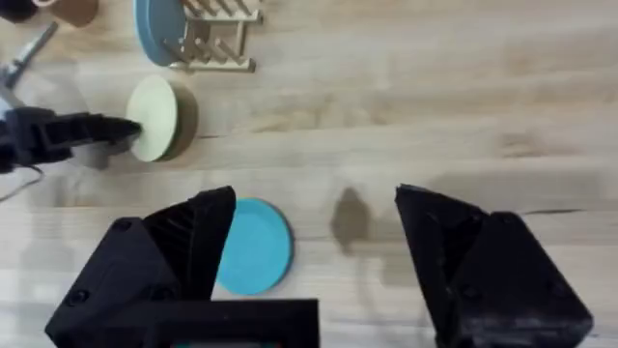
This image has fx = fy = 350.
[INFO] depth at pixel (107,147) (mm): 508
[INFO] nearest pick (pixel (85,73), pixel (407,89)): pixel (407,89)
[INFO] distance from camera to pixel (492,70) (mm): 394
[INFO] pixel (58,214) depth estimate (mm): 515
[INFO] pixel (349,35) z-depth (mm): 442
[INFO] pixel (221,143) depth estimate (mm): 464
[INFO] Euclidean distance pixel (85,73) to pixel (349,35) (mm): 402
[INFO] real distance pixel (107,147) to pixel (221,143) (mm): 181
